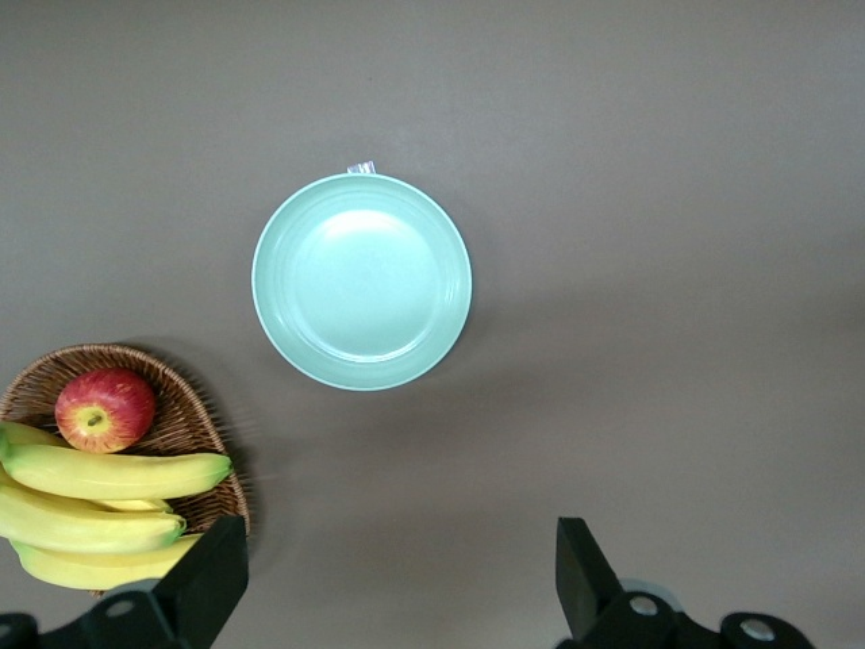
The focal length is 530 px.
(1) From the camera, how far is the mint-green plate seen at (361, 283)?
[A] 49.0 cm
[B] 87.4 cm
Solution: A
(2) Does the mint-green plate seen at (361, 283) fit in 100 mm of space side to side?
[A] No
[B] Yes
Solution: A
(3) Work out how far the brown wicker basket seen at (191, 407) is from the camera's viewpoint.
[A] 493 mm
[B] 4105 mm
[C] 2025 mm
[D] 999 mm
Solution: A
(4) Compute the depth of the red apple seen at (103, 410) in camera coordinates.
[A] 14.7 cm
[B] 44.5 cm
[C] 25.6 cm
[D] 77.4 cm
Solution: B
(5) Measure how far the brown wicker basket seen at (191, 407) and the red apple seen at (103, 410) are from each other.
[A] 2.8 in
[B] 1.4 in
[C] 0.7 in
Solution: A
